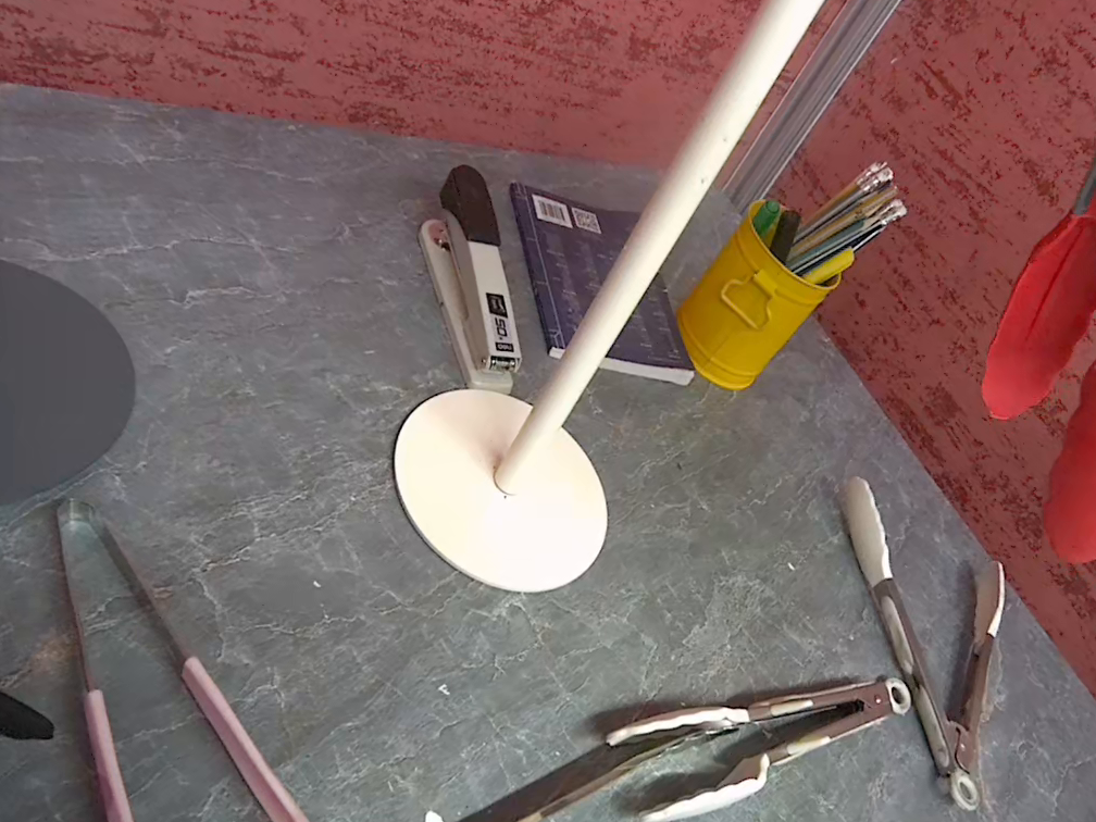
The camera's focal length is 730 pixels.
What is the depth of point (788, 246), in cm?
58.1
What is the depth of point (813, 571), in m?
0.56
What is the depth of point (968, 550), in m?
0.70
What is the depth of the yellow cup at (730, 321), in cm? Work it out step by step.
Physical size: about 10.7 cm
Edges: (693, 364), (781, 263)
Size in pixels = sqrt((781 - 693)^2 + (364 - 263)^2) = 134 px
Depth = focal length * physical size / size in pixels = 730 * 10.7 / 134 = 58.3 cm
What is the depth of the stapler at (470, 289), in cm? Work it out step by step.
Physical size: about 14.2 cm
Edges: (448, 178), (490, 389)
Size in pixels = sqrt((490 - 448)^2 + (389 - 178)^2) = 215 px
Depth = focal length * physical size / size in pixels = 730 * 14.2 / 215 = 48.2 cm
